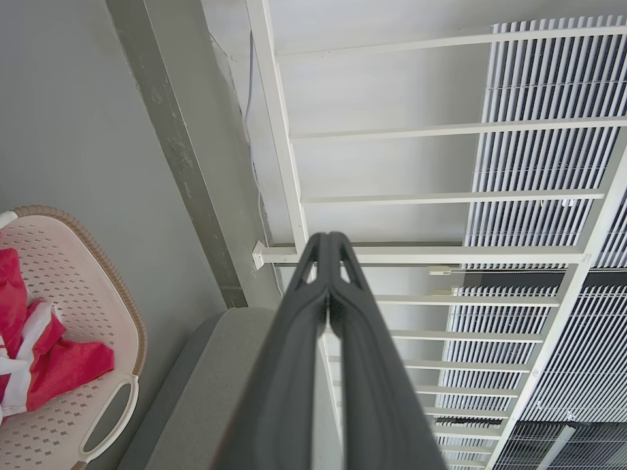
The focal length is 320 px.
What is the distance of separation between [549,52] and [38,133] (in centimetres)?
98.0

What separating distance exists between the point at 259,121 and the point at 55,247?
0.756 metres

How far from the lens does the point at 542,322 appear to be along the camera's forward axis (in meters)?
1.117

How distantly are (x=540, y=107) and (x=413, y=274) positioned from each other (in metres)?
0.697

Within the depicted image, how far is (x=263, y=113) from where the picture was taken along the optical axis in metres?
1.001

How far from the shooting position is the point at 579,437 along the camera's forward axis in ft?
4.987

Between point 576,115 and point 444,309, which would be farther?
point 444,309

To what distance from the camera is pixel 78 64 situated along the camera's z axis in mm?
502

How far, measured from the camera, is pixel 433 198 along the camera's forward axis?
84.2cm

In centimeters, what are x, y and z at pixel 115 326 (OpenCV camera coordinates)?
(-28.5, 13.2, 45.8)

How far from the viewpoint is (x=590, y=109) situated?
68.5 centimetres

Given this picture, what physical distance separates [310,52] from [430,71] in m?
0.399

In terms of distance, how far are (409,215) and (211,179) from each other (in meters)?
0.705

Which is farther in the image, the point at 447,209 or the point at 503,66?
the point at 447,209

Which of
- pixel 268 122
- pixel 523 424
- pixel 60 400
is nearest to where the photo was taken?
pixel 60 400

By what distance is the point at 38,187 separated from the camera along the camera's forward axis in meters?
0.446

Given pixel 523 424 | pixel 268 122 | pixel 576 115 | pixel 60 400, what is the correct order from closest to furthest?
pixel 60 400 < pixel 576 115 < pixel 268 122 < pixel 523 424

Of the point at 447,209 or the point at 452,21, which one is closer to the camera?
the point at 452,21

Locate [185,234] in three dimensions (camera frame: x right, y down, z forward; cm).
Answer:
(-32.0, -0.2, 79.9)

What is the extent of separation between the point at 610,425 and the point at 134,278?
210.9cm

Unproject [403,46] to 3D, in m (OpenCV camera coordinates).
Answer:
(0.184, -0.388, 0.632)

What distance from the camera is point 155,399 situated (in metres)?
0.638

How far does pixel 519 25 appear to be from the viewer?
635 millimetres
